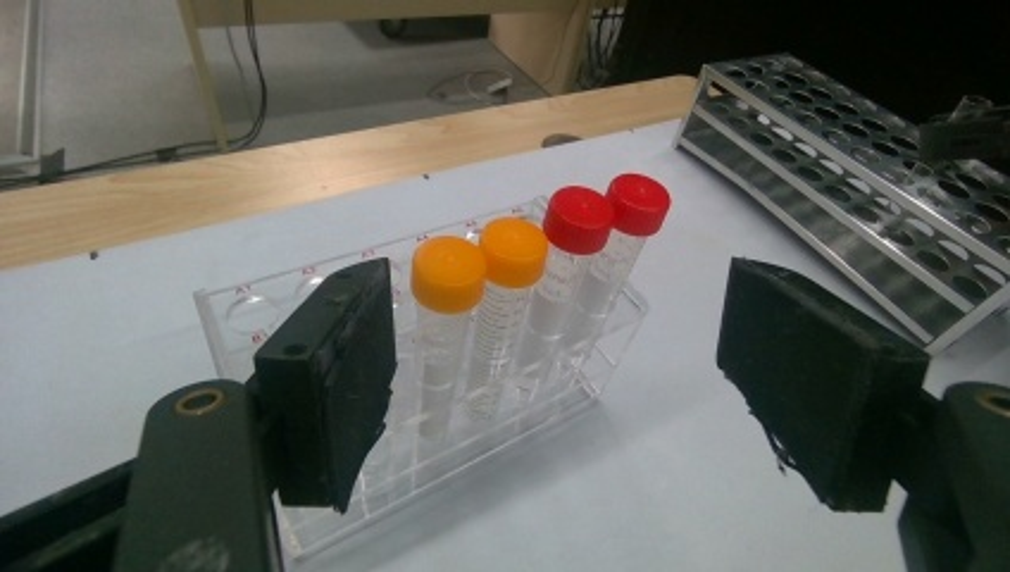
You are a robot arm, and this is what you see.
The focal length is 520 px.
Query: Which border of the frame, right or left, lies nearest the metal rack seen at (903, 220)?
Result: right
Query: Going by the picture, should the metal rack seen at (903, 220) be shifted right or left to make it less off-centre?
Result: left
